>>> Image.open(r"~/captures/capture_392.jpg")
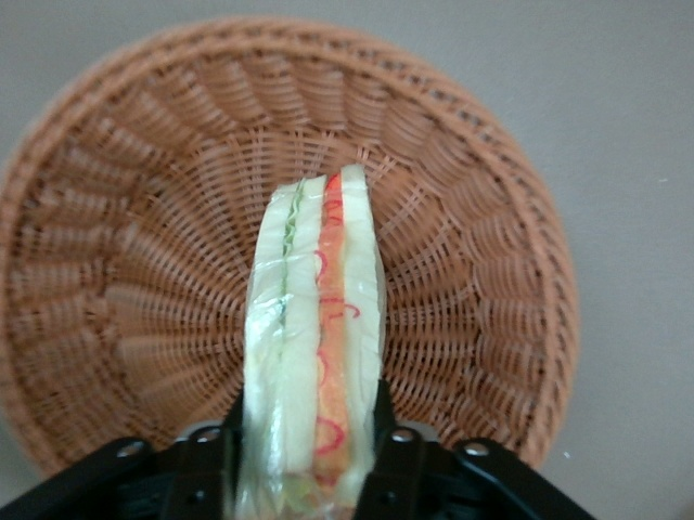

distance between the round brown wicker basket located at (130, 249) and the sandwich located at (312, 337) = 15.3 cm.
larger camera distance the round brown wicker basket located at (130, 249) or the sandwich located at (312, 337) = The round brown wicker basket.
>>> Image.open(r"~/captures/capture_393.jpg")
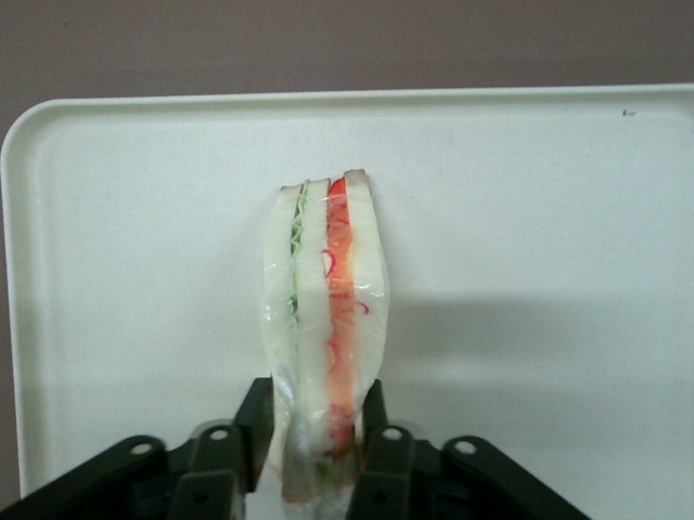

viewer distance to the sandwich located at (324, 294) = 15.1 cm.
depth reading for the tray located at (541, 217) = 22.0 cm.
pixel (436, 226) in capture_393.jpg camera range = 22.1 cm.
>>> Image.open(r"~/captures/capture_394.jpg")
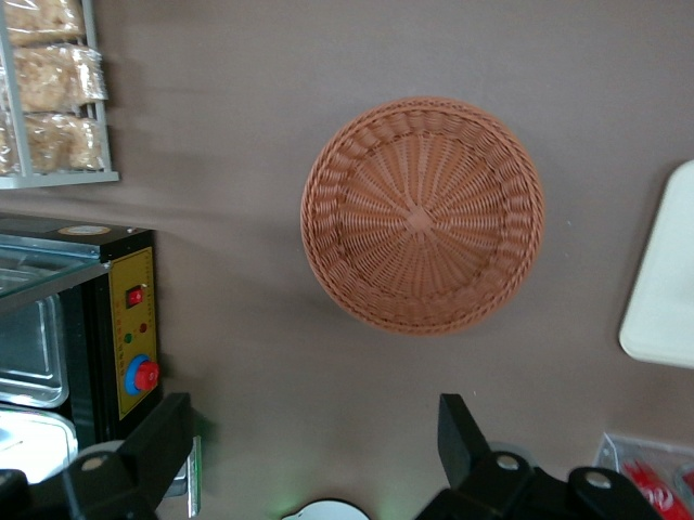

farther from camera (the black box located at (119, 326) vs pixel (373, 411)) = Pixel (373, 411).
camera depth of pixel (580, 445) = 62.0 cm.
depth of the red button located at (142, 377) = 61.8 cm.
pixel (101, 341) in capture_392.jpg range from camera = 25.1 cm.
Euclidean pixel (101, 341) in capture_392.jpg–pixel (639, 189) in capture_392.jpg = 32.1 cm.
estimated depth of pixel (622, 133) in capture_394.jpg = 50.8 cm.
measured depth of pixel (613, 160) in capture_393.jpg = 21.8 cm.
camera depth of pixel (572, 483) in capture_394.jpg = 9.6 cm.
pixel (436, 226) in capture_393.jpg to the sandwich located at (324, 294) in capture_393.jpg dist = 9.4 cm.
